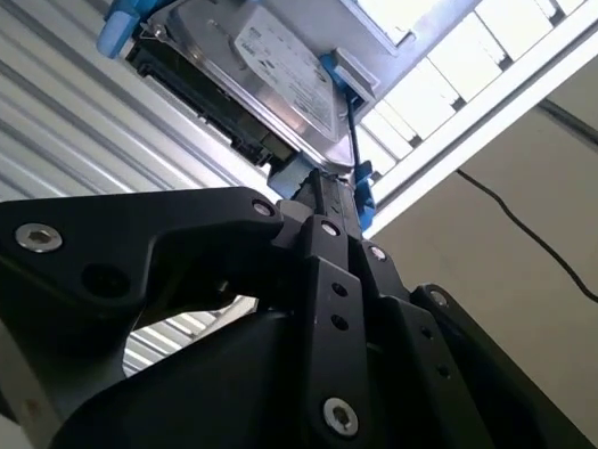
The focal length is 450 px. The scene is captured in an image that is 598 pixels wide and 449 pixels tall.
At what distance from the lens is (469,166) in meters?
1.193

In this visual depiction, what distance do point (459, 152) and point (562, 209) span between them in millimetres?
1127

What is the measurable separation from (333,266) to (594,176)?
4.467 feet

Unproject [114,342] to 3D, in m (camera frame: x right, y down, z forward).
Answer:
(-0.029, 0.019, 0.073)

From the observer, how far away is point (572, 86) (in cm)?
106.6

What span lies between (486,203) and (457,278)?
0.943 ft

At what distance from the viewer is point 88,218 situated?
0.267ft

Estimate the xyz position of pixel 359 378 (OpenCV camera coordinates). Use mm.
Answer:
(10, 25, 74)

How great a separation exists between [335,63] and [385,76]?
4.0 cm

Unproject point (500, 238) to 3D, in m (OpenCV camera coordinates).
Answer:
(0.601, 0.042, 1.327)

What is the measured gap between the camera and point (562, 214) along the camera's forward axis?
1273 mm

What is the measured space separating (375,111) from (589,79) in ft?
3.352

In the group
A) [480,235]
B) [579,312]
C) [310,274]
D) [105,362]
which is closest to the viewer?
[105,362]

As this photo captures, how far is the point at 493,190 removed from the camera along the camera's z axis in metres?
1.231

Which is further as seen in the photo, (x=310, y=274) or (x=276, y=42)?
(x=276, y=42)

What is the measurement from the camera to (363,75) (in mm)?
289

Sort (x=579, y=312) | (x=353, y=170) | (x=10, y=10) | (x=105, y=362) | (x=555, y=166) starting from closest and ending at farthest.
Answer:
(x=105, y=362)
(x=353, y=170)
(x=10, y=10)
(x=555, y=166)
(x=579, y=312)

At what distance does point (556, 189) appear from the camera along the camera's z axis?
122.6 centimetres

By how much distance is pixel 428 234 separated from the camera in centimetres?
131.9

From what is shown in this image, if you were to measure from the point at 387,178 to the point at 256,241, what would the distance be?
9.96 inches

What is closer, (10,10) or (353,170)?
(353,170)

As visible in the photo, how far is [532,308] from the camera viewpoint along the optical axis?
1500 millimetres

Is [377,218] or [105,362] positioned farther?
[377,218]
